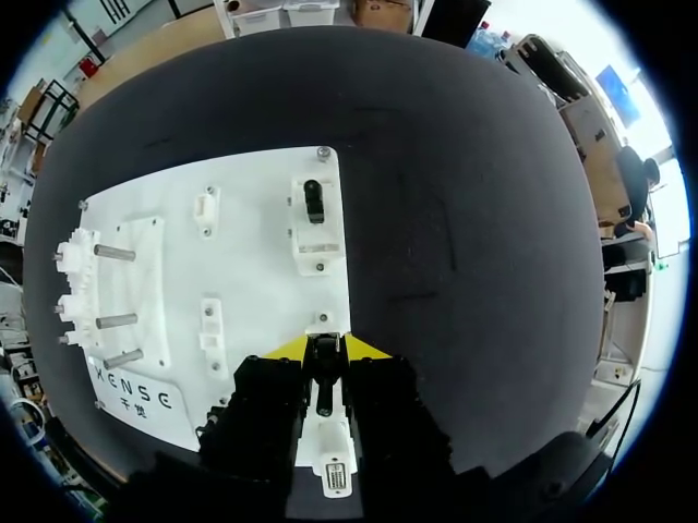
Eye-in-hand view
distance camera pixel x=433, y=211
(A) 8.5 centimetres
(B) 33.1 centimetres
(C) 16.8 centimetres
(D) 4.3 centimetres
C
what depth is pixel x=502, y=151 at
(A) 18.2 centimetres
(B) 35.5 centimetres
A
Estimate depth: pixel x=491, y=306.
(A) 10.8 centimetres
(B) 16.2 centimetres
B
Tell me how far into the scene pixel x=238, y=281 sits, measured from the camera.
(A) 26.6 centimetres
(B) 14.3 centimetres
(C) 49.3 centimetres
B
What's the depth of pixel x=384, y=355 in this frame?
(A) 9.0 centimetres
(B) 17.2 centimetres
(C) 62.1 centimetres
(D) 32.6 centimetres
A
